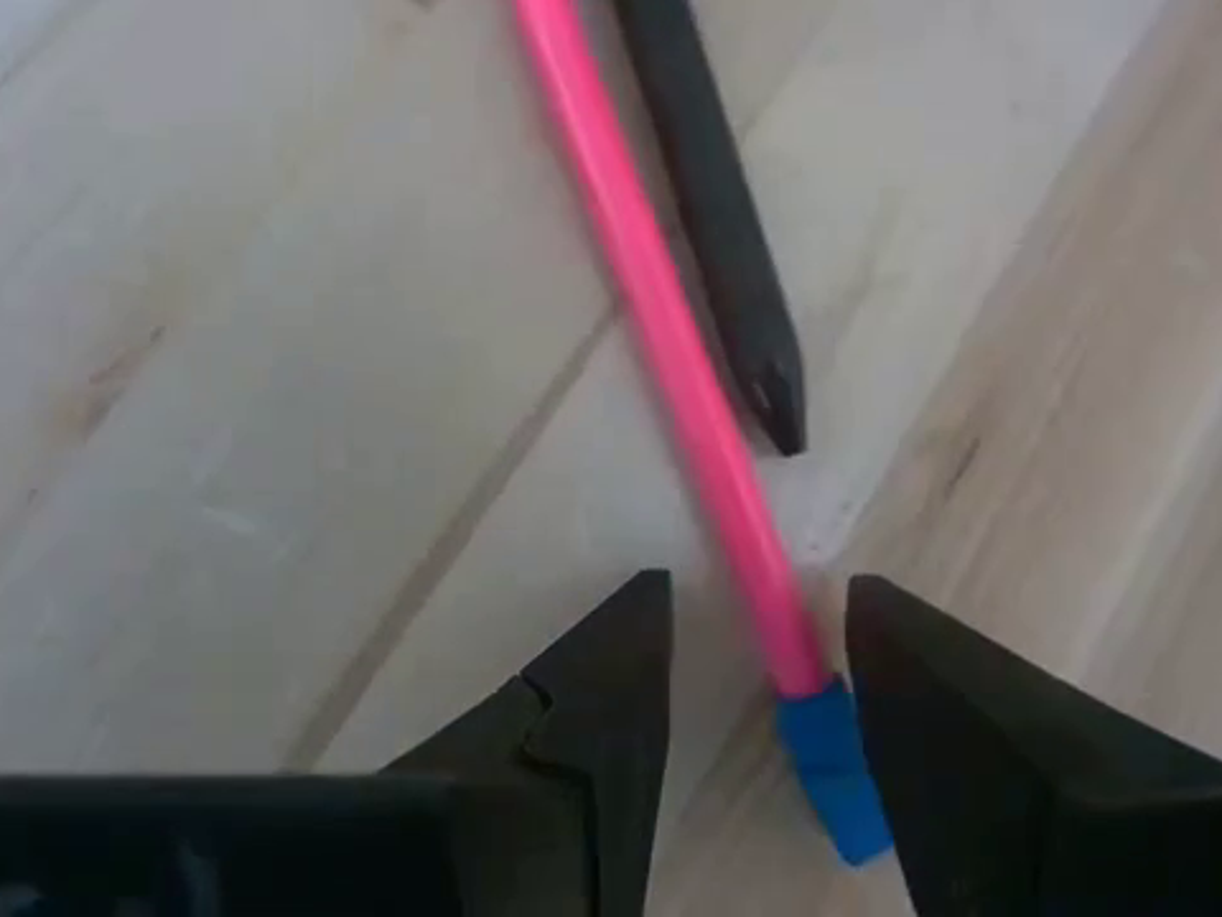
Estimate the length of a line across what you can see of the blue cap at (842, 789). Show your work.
Actual span ~ 2.3 cm
Edge pixels: (809, 696), (868, 859)
Span in pixels = sqrt((868 - 809)**2 + (859 - 696)**2) = 173 px
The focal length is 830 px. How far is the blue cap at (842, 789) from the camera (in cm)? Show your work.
Depth = focal length * actual span / span in pixels = 830 * 2.3 / 173 = 11.0 cm
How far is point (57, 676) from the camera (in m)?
0.093
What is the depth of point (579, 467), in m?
0.108
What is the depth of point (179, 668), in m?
0.096
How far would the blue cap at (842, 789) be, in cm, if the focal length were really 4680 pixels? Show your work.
Depth = focal length * actual span / span in pixels = 4680 * 2.3 / 173 = 62.2 cm
